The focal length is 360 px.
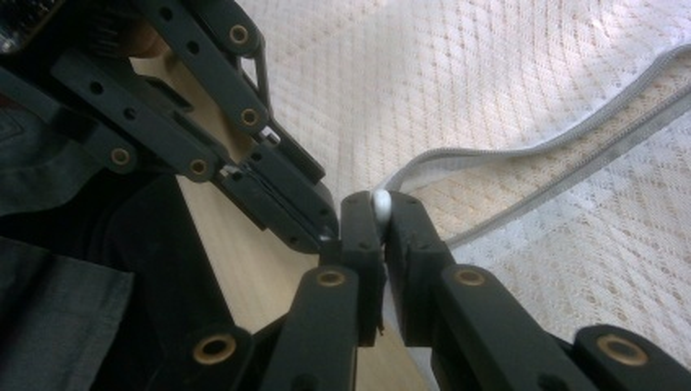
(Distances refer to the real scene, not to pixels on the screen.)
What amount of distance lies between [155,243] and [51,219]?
62mm

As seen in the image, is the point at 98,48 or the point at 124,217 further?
the point at 124,217

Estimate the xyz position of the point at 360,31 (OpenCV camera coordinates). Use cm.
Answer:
(0.8, -7.8, 16.8)

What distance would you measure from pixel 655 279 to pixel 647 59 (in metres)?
0.09

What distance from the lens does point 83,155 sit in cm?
20.7

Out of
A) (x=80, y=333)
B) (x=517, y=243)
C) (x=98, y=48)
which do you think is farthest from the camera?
(x=80, y=333)

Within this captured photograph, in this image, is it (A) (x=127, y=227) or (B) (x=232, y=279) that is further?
(A) (x=127, y=227)

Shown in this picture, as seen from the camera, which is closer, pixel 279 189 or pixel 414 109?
pixel 279 189

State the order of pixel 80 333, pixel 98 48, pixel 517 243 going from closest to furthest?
pixel 98 48, pixel 517 243, pixel 80 333

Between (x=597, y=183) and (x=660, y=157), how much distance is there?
22mm

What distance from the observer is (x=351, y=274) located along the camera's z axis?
70mm

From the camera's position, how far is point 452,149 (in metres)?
0.14

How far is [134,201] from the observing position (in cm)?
20.4

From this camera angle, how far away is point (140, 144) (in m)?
0.10

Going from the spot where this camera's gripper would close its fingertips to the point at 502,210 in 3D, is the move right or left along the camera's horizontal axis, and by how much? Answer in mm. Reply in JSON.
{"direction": "right", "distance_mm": 49}

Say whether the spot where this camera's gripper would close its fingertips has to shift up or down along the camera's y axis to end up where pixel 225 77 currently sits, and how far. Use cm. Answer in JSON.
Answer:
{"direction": "up", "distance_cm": 3.9}

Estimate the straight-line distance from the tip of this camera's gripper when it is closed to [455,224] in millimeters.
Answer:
38

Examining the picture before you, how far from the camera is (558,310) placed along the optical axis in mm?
116

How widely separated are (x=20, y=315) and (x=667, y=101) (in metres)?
0.30

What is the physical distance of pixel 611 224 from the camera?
4.80 inches

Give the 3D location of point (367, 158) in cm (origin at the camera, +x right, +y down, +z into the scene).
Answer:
(0.9, -1.5, 14.7)

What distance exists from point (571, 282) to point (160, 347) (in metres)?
0.19

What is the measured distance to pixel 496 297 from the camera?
2.45 inches

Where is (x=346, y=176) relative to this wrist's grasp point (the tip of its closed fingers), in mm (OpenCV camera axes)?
(-8, -14, 34)

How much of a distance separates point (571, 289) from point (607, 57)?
9.4cm

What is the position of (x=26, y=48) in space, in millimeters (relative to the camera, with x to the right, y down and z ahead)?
(-75, -35, 83)

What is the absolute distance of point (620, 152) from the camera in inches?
5.05
